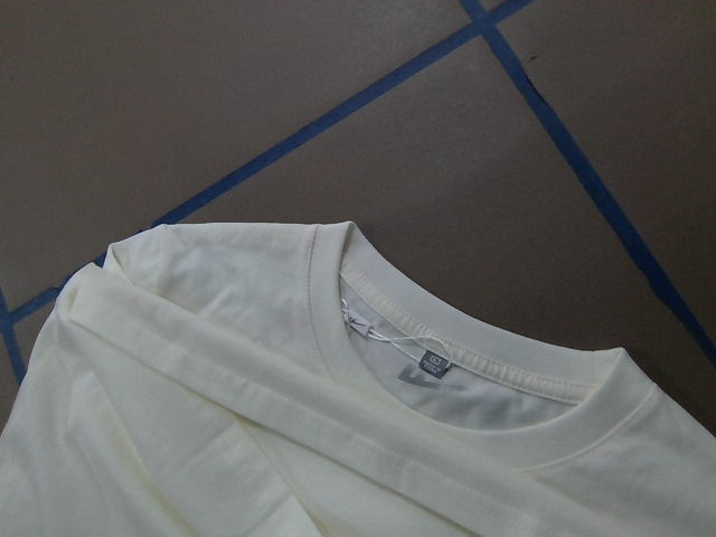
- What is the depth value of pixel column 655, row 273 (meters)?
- Around 0.274 meters.
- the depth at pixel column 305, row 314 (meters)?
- I'd estimate 0.315 meters.
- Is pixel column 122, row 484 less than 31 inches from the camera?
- Yes
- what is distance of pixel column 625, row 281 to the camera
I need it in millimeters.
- Maybe 277 millimeters.
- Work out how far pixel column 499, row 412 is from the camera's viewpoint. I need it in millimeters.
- Looks like 283 millimeters.
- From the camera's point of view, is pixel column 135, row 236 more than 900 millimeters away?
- No
